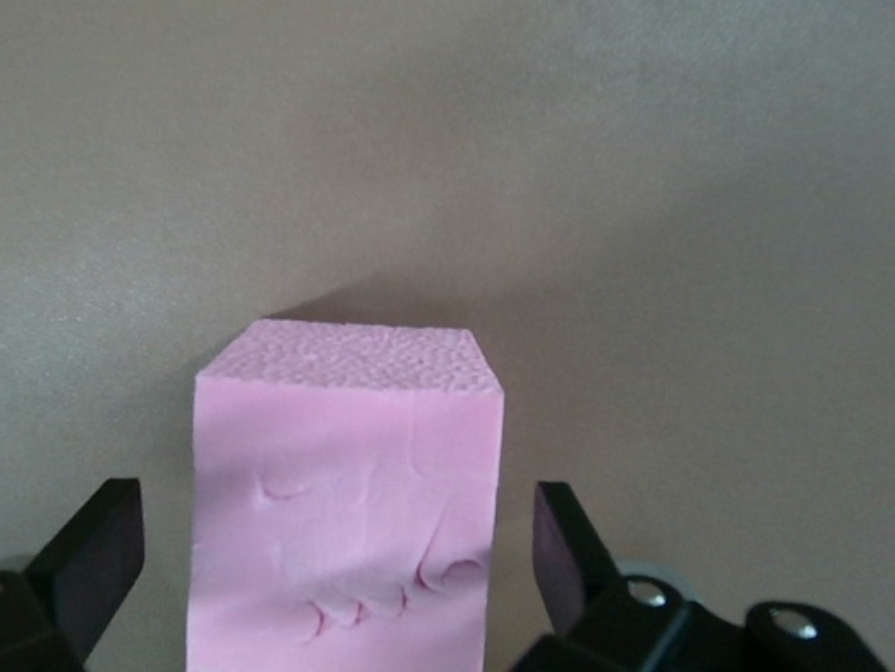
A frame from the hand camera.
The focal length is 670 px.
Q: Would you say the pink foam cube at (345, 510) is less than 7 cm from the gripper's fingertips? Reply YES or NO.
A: YES.
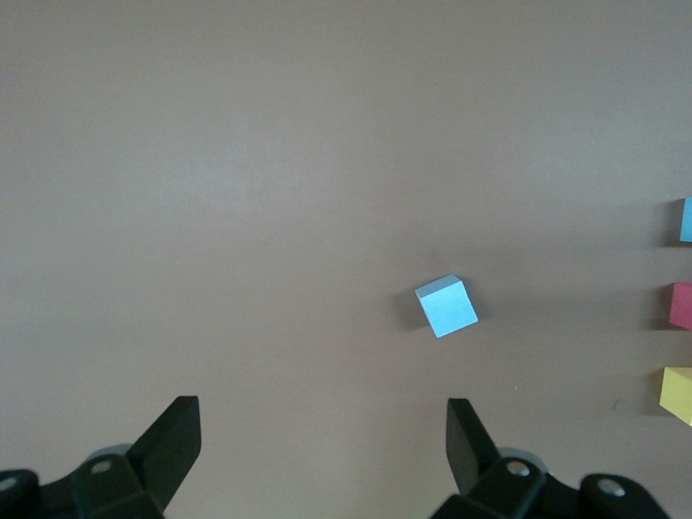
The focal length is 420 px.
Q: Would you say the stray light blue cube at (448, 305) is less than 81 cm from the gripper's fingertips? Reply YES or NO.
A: YES.
